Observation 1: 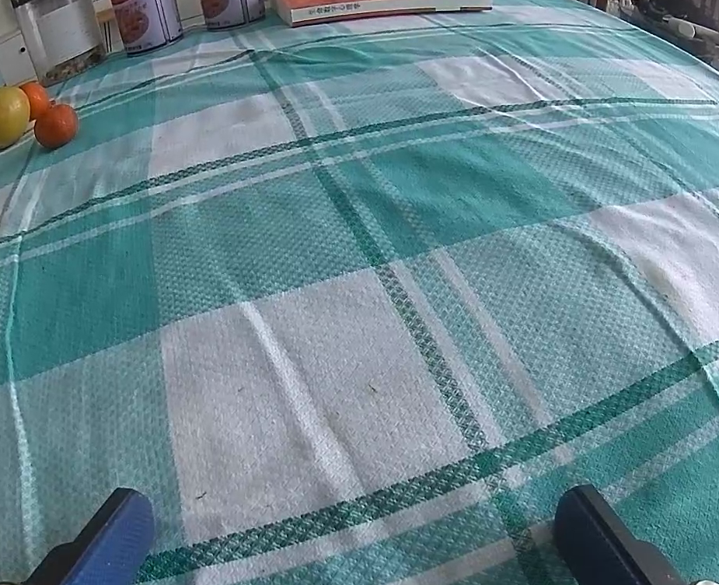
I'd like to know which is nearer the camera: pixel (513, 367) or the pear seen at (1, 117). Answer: pixel (513, 367)
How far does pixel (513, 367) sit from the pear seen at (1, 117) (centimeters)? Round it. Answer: 38
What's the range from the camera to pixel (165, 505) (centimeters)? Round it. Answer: 11
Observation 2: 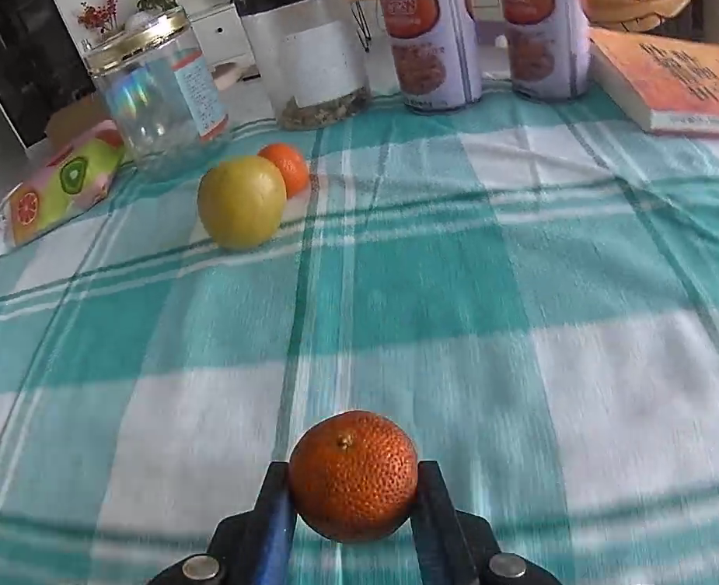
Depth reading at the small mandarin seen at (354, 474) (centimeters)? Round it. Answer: 10
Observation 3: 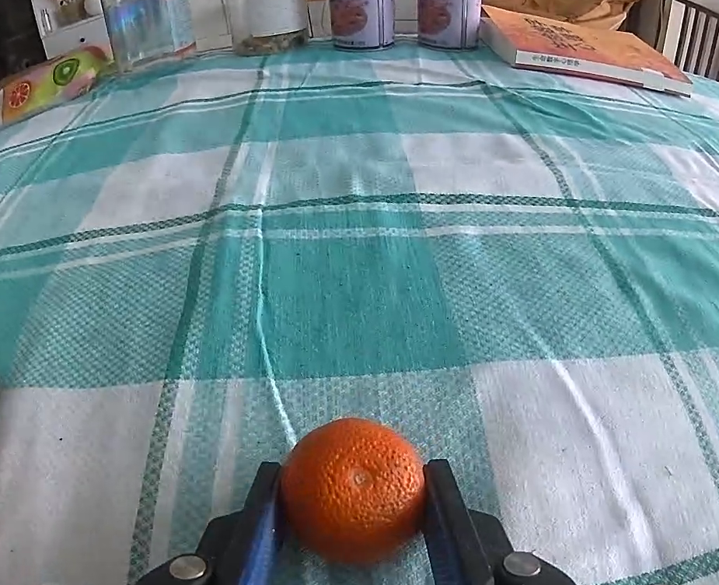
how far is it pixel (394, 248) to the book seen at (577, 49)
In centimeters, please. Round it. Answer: 35
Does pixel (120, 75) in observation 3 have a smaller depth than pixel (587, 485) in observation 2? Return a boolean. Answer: False
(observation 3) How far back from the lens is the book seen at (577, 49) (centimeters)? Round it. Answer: 39
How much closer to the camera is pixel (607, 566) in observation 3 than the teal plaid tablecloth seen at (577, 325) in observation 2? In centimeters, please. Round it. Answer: 8
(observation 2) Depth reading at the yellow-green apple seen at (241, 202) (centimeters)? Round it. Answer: 24
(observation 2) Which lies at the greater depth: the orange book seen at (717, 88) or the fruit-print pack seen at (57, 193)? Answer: fruit-print pack
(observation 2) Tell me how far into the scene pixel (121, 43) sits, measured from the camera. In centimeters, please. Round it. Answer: 29
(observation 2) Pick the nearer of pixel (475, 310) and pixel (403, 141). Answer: pixel (475, 310)
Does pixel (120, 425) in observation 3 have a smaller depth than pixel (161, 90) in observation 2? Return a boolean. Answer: True
